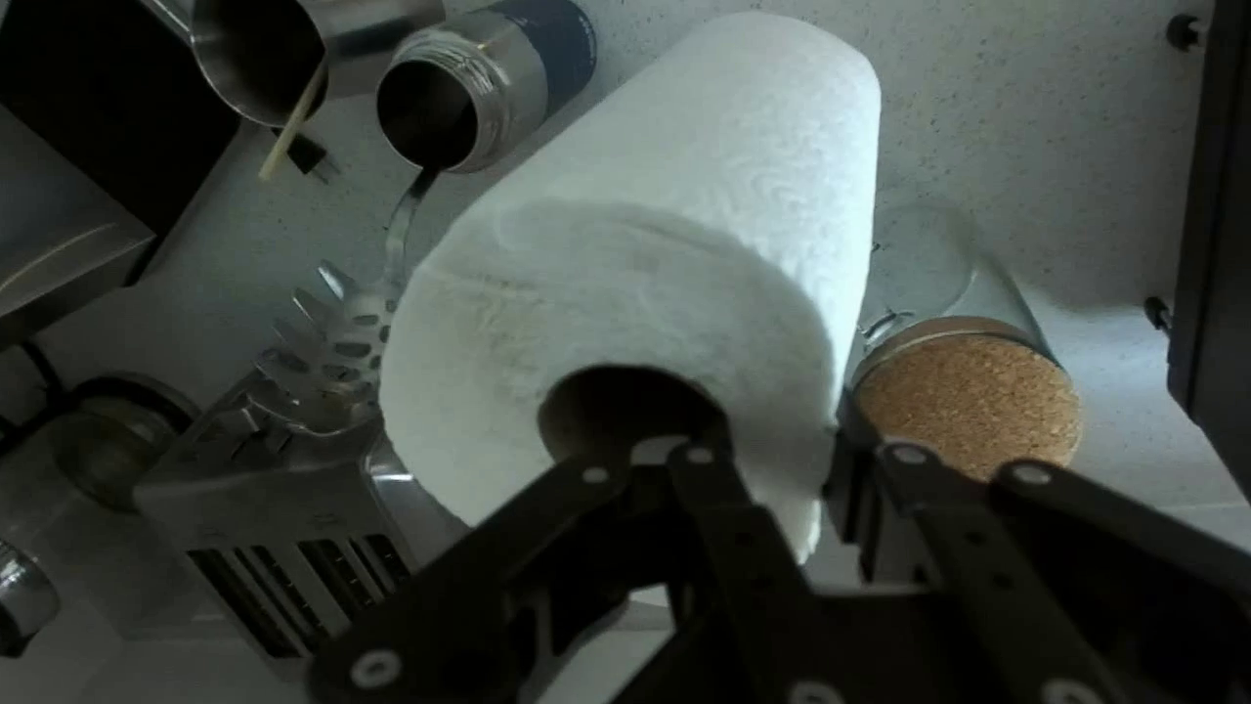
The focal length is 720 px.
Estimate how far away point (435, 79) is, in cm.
35.7
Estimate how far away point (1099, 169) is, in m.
0.483
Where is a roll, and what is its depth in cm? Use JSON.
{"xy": [658, 252], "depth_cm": 13.4}
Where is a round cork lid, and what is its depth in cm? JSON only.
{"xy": [962, 392], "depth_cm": 35.5}
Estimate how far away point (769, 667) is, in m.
0.073
